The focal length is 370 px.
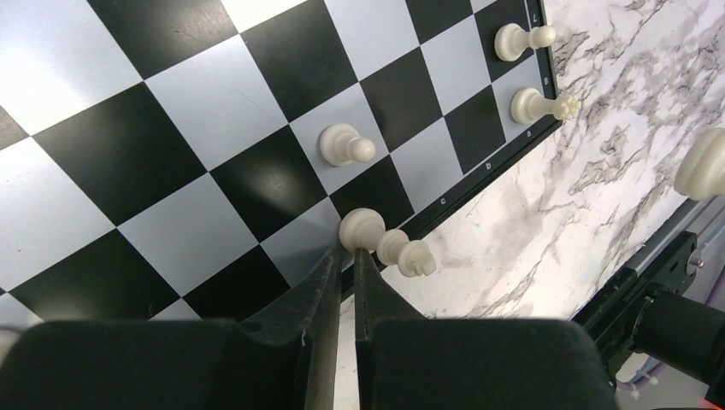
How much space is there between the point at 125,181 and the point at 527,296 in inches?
9.89

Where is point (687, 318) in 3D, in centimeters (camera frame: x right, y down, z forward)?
(27.5, 9.3, 31.3)

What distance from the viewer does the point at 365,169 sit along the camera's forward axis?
0.150 m

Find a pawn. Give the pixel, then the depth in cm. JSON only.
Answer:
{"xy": [346, 145], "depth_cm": 12.9}

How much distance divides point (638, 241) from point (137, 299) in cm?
38.2

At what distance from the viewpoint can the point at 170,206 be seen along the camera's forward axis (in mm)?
118

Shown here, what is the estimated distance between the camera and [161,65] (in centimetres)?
10.7

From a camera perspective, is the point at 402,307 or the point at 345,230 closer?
the point at 402,307

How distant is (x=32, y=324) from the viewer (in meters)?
0.107

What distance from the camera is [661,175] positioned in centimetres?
31.8

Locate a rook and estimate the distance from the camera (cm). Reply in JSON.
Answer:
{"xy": [539, 106], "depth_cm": 17.5}

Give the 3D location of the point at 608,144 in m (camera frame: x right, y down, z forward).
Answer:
(0.174, -0.047, 0.264)

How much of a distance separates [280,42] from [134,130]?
0.053m

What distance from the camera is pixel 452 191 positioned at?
0.178 m

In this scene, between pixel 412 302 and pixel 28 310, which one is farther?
pixel 412 302

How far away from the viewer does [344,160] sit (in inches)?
5.30

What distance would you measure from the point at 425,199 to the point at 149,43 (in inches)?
4.66

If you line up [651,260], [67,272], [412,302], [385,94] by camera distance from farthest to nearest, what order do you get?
[651,260] > [412,302] > [385,94] > [67,272]

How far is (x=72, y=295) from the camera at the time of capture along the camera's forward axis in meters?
0.111
